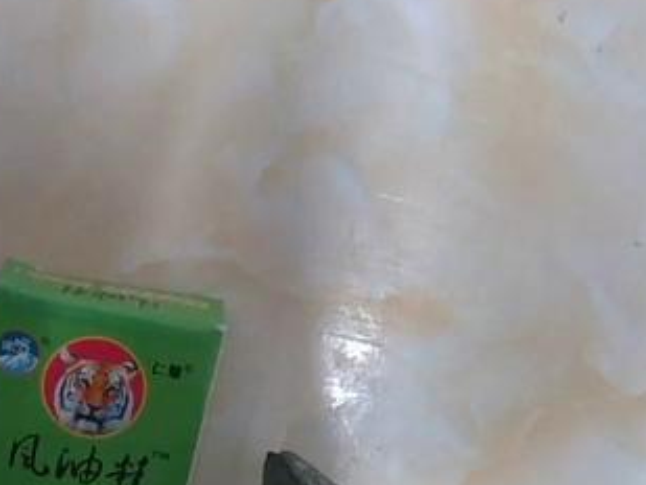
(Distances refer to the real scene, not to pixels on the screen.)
Distance from the spot at pixel (44, 15) to the spot at pixel (90, 166)? Use a full sentence. Answer: The spot at pixel (90, 166) and the spot at pixel (44, 15) sit about 0.9 in from each other.
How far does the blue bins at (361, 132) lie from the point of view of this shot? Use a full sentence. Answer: I can't spot any blue bins.
the depth at the green box at (80, 465)? Use a full sentence. Answer: The distance between the lens and the green box at (80, 465) is 5.0 in.
Estimate how far from the lens the spot at pixel (354, 24) is. Use a full sentence. Answer: The spot at pixel (354, 24) sits 5.7 in from the camera.
